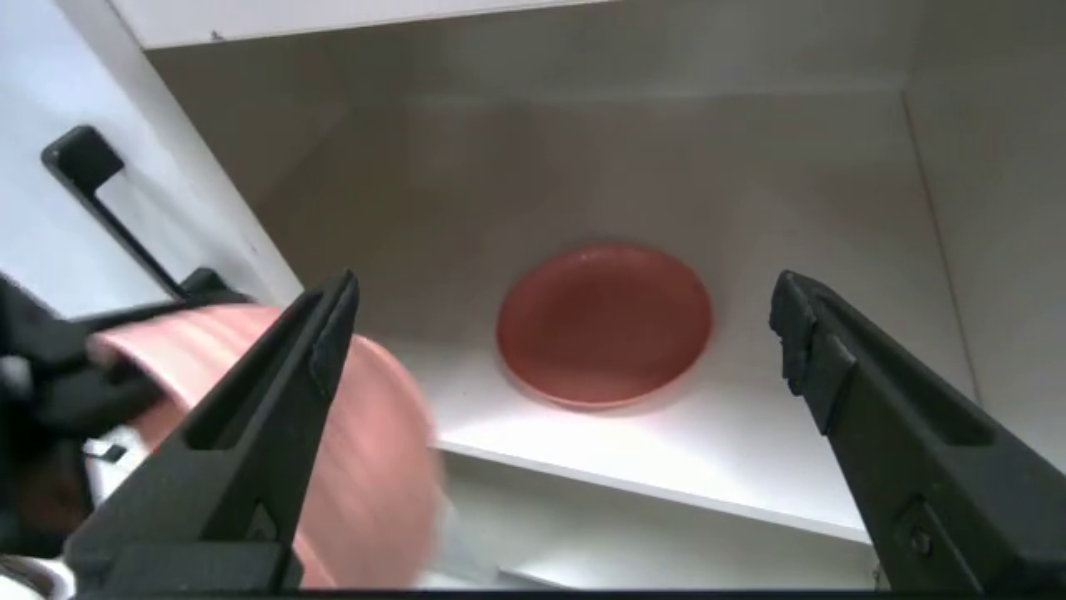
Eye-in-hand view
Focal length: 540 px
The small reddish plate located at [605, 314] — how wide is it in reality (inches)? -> 5.9 inches.
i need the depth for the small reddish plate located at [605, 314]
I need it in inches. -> 15.7 inches.
